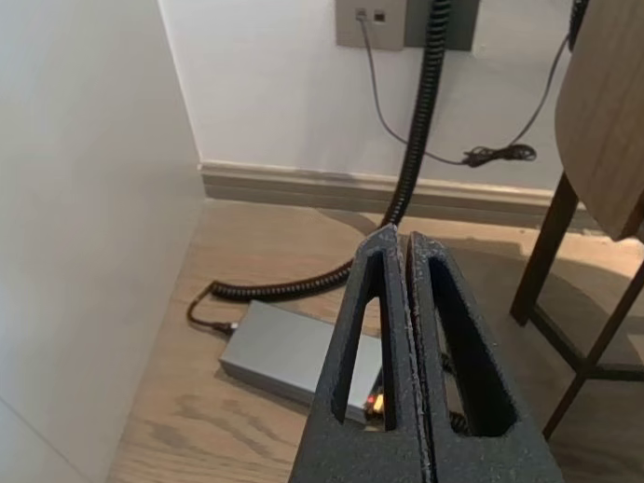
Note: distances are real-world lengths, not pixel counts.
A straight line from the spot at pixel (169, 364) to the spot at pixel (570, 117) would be 58 cm long.
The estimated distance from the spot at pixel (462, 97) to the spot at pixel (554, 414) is 42 cm.
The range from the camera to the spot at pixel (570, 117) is 43 cm.
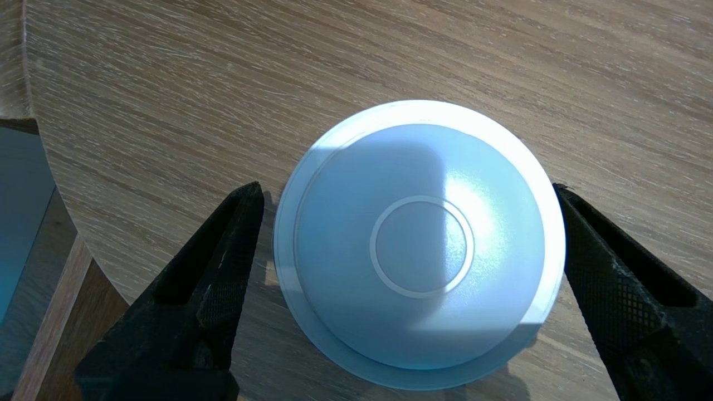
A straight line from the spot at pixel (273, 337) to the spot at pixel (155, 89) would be 12 cm long.
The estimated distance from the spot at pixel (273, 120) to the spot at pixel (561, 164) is 12 cm.
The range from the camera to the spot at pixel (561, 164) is 15 cm.
